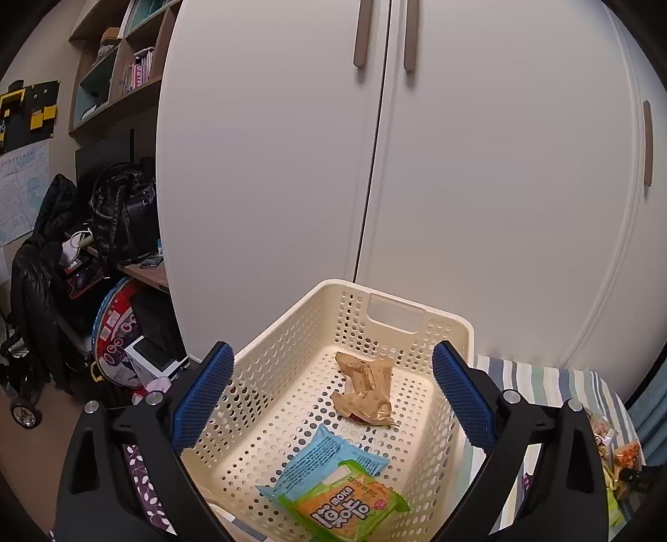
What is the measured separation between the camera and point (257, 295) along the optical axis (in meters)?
0.44

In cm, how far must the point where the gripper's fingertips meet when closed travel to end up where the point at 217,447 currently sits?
16.3

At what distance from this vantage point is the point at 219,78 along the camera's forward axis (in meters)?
0.29

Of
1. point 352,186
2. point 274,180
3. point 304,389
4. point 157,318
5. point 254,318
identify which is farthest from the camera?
point 157,318

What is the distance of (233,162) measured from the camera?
1.147 feet

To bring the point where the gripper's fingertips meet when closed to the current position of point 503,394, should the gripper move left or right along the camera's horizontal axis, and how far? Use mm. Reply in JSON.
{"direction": "right", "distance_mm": 57}

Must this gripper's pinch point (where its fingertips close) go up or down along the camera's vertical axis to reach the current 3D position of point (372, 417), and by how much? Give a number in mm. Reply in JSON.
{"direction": "down", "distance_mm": 109}

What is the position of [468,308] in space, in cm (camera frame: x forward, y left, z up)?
(33.0, -19.9, -5.0)

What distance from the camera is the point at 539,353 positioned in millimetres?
314

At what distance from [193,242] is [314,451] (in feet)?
1.38

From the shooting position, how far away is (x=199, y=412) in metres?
0.07

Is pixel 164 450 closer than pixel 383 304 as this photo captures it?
Yes

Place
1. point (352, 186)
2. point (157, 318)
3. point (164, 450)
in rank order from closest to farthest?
point (164, 450), point (352, 186), point (157, 318)

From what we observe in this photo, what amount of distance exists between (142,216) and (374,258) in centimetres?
71.0

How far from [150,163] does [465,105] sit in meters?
0.95

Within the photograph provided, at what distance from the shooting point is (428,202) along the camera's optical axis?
0.29 m

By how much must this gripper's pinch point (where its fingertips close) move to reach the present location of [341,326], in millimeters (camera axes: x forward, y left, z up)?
(201, -14, -34)

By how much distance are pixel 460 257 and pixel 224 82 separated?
438 mm

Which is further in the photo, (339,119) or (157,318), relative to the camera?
(157,318)

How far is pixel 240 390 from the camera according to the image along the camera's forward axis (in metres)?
0.19

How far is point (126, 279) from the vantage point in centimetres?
65.8

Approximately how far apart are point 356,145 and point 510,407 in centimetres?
30.9

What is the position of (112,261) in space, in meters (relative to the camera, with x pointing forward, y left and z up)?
(0.587, 0.685, 0.039)

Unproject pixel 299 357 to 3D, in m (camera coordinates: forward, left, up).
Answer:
(0.285, 0.036, -0.096)

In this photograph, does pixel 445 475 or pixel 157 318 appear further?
pixel 157 318

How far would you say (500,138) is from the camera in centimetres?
22.7

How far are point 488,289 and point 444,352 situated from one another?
27.4 centimetres
